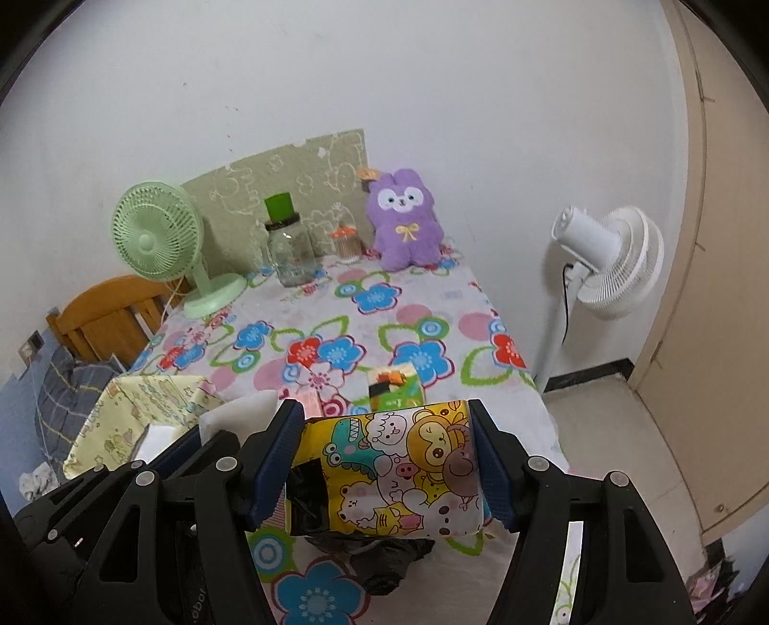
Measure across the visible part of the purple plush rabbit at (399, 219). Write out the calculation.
Actual span ~ 12.2 cm
Edge pixels: (373, 225), (434, 213)
Apparent span = sqrt((434 - 373)**2 + (225 - 213)**2) = 62 px
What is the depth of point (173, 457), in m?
0.10
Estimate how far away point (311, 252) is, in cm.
57.4
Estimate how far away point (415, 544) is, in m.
0.17
